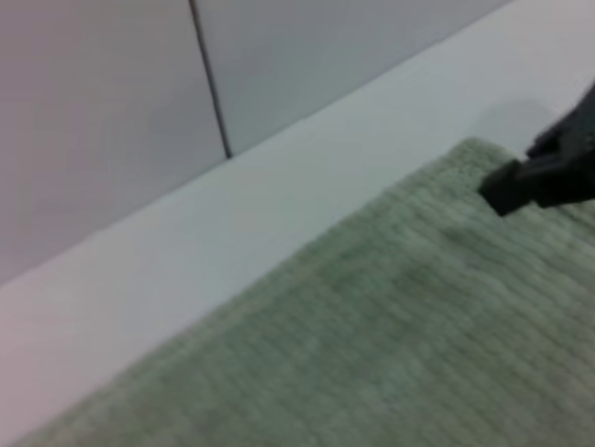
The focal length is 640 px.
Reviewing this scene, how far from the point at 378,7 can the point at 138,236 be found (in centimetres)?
22.3

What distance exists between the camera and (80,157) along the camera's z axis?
365mm

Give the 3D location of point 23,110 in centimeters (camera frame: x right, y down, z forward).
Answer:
(-13.9, -5.8, 33.0)

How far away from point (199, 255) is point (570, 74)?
11.30 inches

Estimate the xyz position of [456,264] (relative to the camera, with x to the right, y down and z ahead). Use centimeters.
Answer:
(8.5, 2.2, 34.5)

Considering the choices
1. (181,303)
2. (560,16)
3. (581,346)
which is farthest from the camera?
(560,16)

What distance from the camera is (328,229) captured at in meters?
0.370

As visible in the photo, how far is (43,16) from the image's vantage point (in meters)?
0.311

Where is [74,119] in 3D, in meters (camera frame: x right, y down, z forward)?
(-0.120, -0.056, 0.350)

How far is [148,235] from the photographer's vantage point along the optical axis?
0.392 metres

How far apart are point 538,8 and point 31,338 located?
1.442 feet

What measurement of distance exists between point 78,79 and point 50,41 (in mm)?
25

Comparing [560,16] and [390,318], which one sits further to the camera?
[560,16]

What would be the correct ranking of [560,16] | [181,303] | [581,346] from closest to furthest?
1. [581,346]
2. [181,303]
3. [560,16]

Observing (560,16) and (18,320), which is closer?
(18,320)

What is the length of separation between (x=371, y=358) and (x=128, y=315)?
13.4 centimetres

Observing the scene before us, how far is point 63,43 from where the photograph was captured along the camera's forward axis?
1.062ft

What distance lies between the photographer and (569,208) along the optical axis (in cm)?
36.1

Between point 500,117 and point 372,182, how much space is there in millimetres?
102

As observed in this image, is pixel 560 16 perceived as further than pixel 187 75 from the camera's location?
Yes

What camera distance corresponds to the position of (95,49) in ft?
1.098

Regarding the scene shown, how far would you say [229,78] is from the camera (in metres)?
0.399

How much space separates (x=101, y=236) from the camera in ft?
1.300
